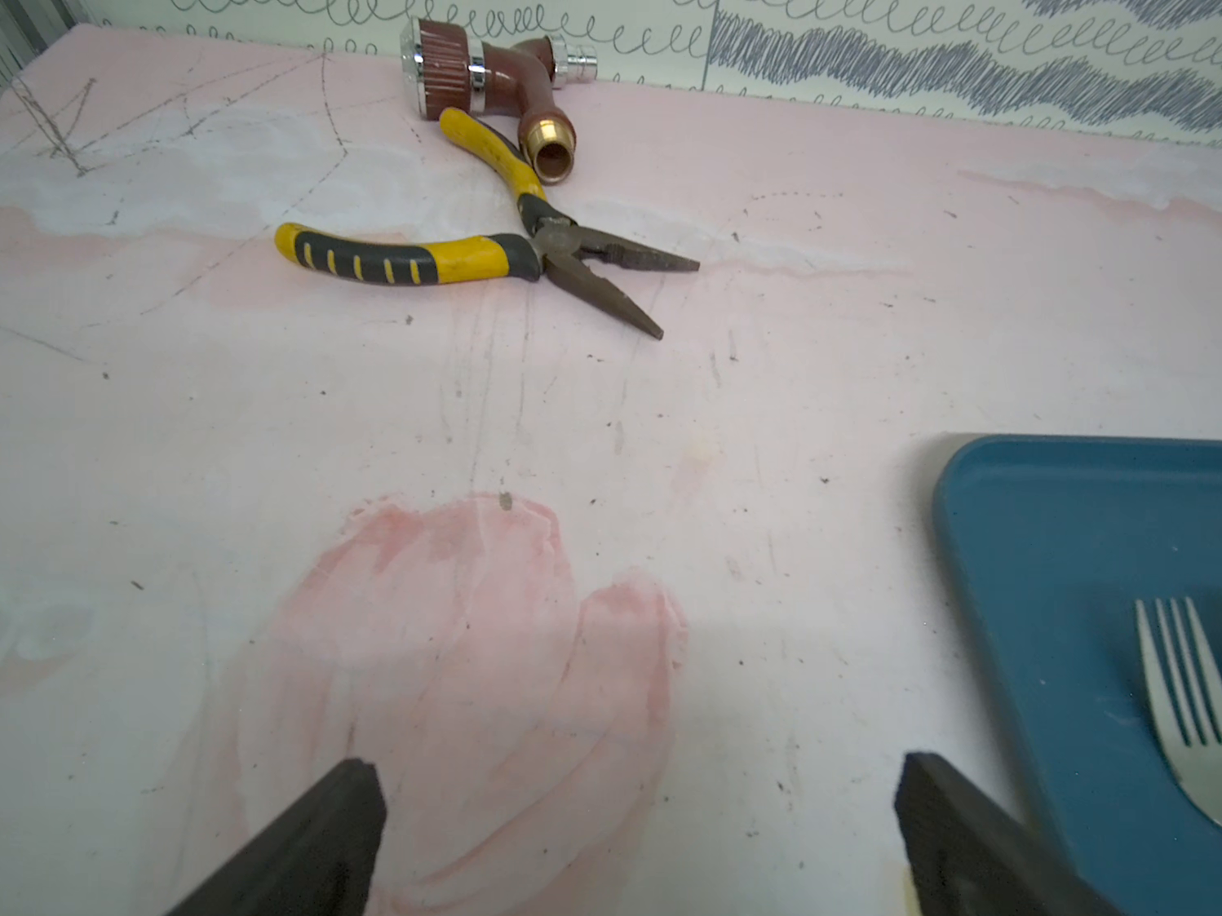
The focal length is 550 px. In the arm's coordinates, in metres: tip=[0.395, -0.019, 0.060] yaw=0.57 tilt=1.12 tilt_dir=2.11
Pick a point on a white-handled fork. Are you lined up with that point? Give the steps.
White-handled fork: at (1196, 728)
Going straight down, the gripper lands at: (626, 825)
Error right in the image: about 0.152 m
Error up in the image: about 0.022 m
Image right, in the arm's axes = (cos(yaw), sin(yaw)) = (cos(0.57), sin(0.57)) = (0.842, 0.540)
Image up, in the arm's axes = (-sin(yaw), cos(yaw)) = (-0.540, 0.842)
Move = error right * image right + error up * image up = 0.152 * (0.842, 0.540) + 0.022 * (-0.540, 0.842) = (0.116, 0.101) m
Target = tip + move = (0.395, -0.019) + (0.116, 0.101) = (0.511, 0.082) m
Distance to move = sqrt(0.116^2 + 0.101^2) = 0.154 m
Lined up (within 0.02 m)? 0.154 >= 0.02, so no
